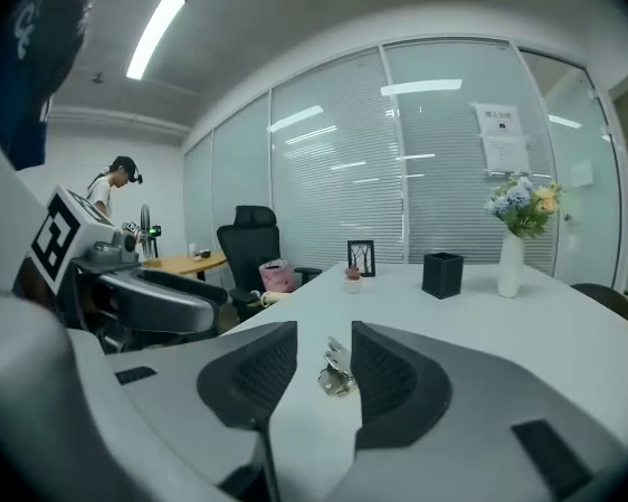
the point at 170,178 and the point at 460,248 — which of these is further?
the point at 170,178

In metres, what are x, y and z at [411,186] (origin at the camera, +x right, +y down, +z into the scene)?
(0.591, -0.389, 0.888)

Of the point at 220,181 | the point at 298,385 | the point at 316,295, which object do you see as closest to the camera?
the point at 298,385

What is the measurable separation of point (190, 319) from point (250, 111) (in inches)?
82.81

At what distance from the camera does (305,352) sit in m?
0.284

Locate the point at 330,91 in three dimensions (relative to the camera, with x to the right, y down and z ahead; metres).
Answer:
(0.112, -1.241, 0.997)

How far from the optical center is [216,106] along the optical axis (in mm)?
1700

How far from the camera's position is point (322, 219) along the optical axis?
4.034 ft

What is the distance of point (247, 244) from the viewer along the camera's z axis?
1.194 m

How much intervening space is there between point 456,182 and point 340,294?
938 millimetres

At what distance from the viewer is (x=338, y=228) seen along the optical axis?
1182 mm

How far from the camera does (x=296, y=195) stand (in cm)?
130.5

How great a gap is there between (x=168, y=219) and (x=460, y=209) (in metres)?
3.592

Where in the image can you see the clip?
(335, 369)

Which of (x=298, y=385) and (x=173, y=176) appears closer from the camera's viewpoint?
(x=298, y=385)

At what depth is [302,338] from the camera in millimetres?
328

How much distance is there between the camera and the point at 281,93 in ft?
3.960

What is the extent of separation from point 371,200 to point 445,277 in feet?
2.477
